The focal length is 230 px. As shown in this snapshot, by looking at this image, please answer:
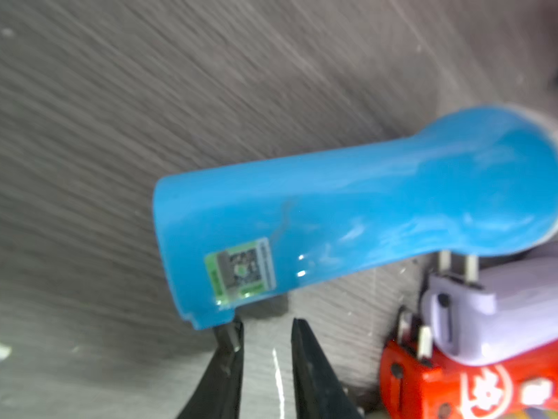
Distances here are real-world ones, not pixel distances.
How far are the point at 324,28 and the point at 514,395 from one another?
182 millimetres

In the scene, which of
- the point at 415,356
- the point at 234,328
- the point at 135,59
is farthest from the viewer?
the point at 415,356

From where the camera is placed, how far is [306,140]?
0.084m

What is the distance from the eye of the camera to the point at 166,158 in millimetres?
68

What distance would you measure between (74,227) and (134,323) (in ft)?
0.117

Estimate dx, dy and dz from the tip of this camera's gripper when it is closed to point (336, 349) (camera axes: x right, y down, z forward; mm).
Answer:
(34, 18, 24)

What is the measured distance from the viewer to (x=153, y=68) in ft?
0.198

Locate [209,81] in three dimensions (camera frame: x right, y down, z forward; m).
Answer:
(-0.021, -0.036, 0.067)

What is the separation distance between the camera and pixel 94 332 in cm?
7.3

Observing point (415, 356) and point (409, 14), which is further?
point (415, 356)

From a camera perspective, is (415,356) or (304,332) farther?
(415,356)

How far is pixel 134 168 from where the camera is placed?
65mm

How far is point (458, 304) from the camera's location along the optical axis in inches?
4.53

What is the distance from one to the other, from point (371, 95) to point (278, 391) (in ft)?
0.418

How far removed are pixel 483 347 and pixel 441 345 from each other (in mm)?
18

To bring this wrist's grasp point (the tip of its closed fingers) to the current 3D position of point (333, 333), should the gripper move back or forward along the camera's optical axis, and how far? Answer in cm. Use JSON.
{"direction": "forward", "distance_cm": 2.0}

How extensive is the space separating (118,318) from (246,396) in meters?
0.066

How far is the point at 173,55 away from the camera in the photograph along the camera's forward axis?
6.1cm

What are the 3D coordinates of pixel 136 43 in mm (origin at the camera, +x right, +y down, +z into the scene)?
(-37, -41, 58)

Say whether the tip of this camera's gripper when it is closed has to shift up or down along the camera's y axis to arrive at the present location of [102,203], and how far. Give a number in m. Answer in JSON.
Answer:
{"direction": "up", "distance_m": 0.049}

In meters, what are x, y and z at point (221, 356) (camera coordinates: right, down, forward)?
(-0.018, 0.042, 0.072)

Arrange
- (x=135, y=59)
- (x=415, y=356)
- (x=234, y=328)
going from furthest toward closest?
(x=415, y=356) > (x=234, y=328) > (x=135, y=59)

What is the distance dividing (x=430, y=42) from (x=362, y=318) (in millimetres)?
117

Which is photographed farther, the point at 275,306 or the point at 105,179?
the point at 275,306

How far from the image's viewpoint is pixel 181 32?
0.061 meters

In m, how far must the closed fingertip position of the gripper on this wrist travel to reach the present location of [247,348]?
0.011

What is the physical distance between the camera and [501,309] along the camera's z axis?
112mm
